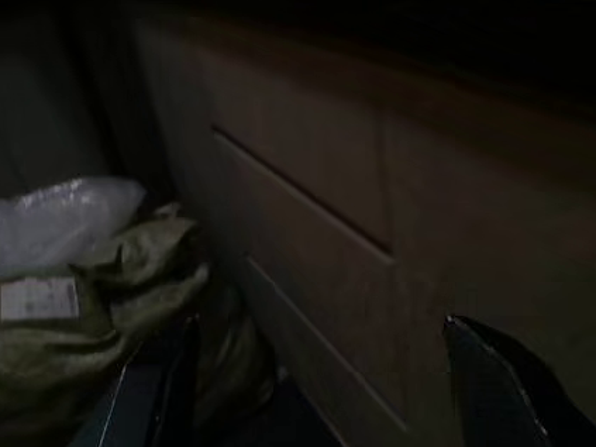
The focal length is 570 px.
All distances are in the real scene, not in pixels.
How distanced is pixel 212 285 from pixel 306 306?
1.017ft

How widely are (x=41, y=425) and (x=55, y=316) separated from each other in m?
0.189

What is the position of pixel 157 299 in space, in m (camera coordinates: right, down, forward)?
(-0.246, 0.131, 0.986)

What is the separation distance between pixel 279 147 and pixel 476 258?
1.039ft

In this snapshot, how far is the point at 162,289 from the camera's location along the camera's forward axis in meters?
1.008

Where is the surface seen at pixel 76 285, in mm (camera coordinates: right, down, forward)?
(-361, 100, 917)

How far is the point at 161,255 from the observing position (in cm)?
101.7

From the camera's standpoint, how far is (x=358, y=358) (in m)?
0.698

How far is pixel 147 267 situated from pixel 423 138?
2.300 ft

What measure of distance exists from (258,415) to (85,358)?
1.156 ft

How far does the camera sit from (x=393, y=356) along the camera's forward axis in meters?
0.599

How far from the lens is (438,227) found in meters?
0.440

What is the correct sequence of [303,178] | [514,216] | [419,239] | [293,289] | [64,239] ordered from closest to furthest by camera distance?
1. [514,216]
2. [419,239]
3. [303,178]
4. [293,289]
5. [64,239]

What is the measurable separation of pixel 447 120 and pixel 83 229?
0.842 m

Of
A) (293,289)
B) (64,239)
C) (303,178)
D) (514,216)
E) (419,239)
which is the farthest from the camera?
(64,239)

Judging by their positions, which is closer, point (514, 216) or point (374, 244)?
point (514, 216)

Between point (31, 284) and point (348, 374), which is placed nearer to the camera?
point (348, 374)

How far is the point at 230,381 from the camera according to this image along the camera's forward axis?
41.52 inches

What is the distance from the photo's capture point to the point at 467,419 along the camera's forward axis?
0.101 m

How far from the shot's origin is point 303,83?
552mm

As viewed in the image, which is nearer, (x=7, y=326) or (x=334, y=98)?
(x=334, y=98)

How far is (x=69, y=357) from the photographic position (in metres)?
0.898

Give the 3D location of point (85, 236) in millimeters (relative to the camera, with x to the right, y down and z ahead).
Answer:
(-398, 22, 1056)
